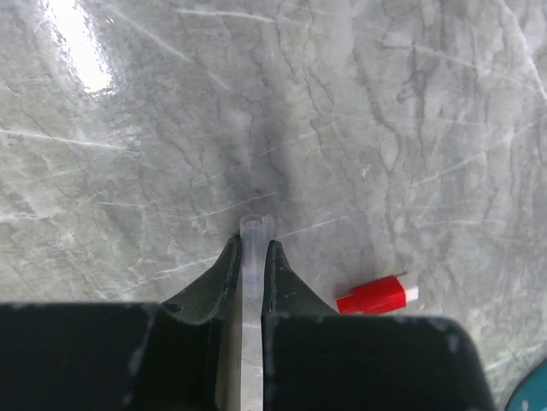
### Distance of the spot at pixel 520,49 from camera < 9 centimeters? (Y/N)
N

### Straight-line distance, the spot at pixel 221,16 to the spot at pixel 324,209?
8.5 centimeters

### Camera-to-spot at pixel 296,177 range?
14.1 centimeters

